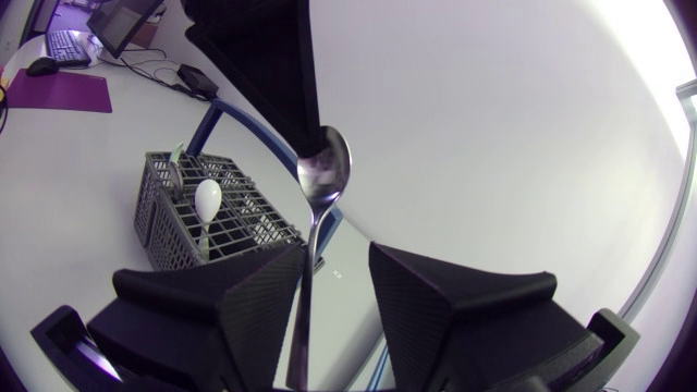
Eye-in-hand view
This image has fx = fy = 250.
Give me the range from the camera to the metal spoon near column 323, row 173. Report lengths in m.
0.117 metres from the camera.

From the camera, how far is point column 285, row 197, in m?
0.645 metres or so.

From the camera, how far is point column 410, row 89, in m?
0.682 metres.

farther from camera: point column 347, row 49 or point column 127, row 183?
My answer is point column 347, row 49.

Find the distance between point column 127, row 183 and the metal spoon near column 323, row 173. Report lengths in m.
Roughly 0.390 metres.

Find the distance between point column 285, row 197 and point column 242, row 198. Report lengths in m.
Somewhere around 0.360 metres.

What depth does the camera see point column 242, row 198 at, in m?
0.287 metres, roughly.

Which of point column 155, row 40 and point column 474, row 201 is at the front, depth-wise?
Point column 474, row 201.

